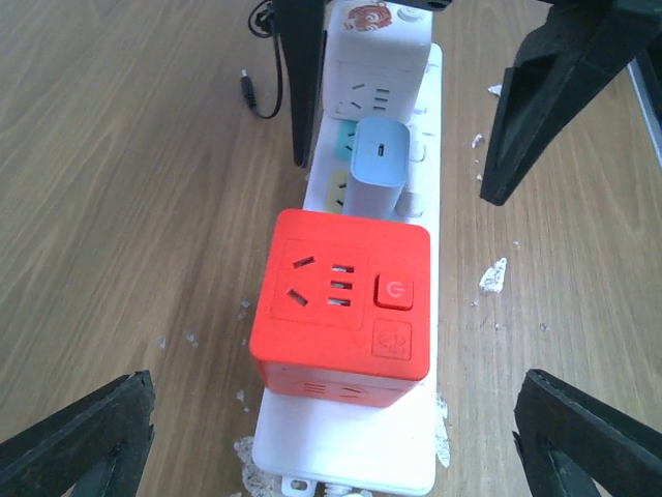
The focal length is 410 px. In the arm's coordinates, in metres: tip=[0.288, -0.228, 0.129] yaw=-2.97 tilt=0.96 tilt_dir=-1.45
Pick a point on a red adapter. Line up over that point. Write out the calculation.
Red adapter: pixel (341, 326)
Spot straight below the gripper: (319, 434)
Gap right in the image: about 0.006 m
Gap up in the image: about 0.027 m
Image right, in the arm's axes = (cos(yaw), sin(yaw)) = (cos(-2.97), sin(-2.97)) = (-0.985, -0.171)
Image up, in the arm's axes = (-sin(yaw), cos(yaw)) = (0.171, -0.985)
Move = gap right * image right + gap up * image up = 0.006 * (-0.985, -0.171) + 0.027 * (0.171, -0.985) = (-0.001, -0.028) m
Goal = tip + move = (0.288, -0.228) + (-0.001, -0.028) = (0.287, -0.256) m
Length of the move = sqrt((-0.001)^2 + (-0.028)^2) = 0.028 m
Already lined up (within 0.02 m)? 0.028 >= 0.02, so no
